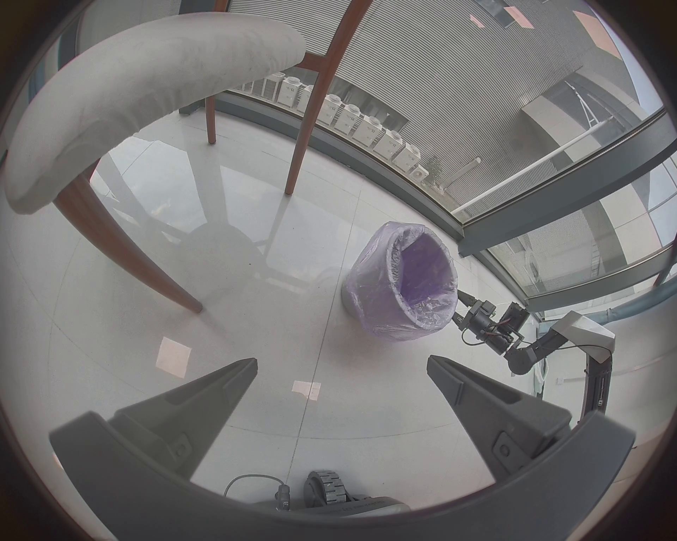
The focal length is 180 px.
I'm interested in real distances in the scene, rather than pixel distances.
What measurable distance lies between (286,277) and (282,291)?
0.040m

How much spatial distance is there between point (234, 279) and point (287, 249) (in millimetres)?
163

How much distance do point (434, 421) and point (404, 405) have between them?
0.683ft

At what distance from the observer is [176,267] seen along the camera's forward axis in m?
0.358

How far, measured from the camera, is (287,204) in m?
0.532

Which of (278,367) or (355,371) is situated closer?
(278,367)

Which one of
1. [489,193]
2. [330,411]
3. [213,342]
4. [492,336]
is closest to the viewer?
[492,336]

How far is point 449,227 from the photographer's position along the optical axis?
852mm

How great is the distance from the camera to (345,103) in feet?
1.723

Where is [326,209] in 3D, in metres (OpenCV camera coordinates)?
(-0.039, -0.205, 0.588)

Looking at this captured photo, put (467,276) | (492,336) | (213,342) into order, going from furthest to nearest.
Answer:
(467,276)
(213,342)
(492,336)

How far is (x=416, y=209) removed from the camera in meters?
0.806

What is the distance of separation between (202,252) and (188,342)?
0.719 feet

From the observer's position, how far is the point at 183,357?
318mm

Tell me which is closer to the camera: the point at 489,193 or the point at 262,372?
the point at 262,372

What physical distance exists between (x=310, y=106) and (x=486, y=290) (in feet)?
4.210

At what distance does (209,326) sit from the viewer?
14.33 inches

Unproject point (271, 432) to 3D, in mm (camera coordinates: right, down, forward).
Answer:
(-165, 400, 349)

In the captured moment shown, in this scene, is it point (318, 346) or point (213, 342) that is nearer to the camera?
point (213, 342)

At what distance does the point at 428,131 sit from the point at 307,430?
104.8 cm

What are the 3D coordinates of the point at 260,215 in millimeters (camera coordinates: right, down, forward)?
(-221, -160, 485)

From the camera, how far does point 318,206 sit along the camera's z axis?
578mm

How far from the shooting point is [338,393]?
44.8 cm
